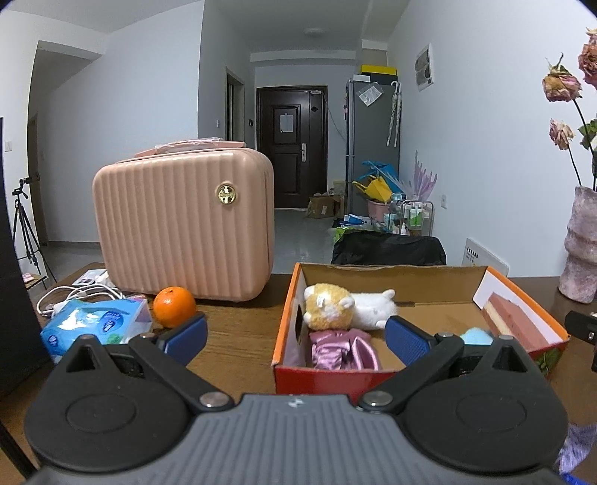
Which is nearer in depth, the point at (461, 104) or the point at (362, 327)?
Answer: point at (362, 327)
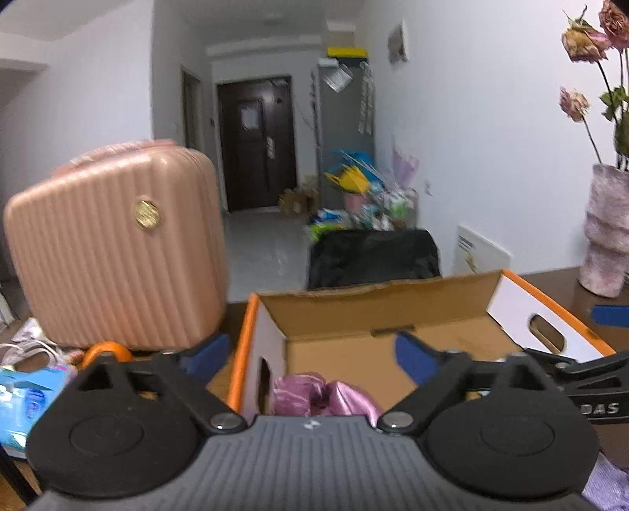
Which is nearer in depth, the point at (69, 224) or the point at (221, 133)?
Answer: point at (69, 224)
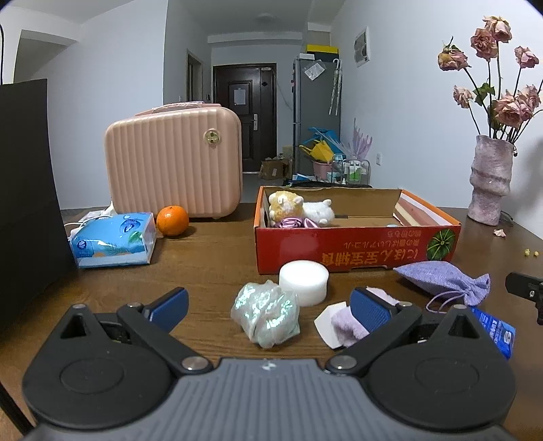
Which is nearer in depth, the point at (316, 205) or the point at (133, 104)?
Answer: point at (316, 205)
